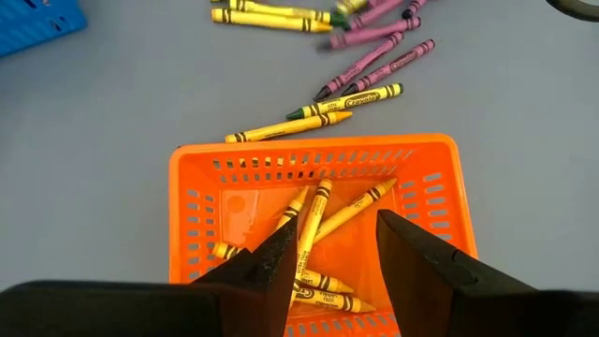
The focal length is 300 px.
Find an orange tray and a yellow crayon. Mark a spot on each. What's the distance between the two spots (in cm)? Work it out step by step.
Orange tray: at (236, 183), depth ~ 19.6 cm
Yellow crayon: at (346, 213), depth ~ 20.0 cm
Offset in the image plane ~ 7.5 cm
Depth offset = 20.0 - 19.6 = 0.4 cm
Distance = sqrt(offset in the image plane**2 + depth offset**2) = sqrt(7.5**2 + 0.4**2) = 7.5 cm
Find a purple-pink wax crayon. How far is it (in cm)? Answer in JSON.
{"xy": [338, 82], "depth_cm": 22.4}
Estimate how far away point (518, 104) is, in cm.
24.7
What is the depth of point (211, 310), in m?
0.036
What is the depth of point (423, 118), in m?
0.234
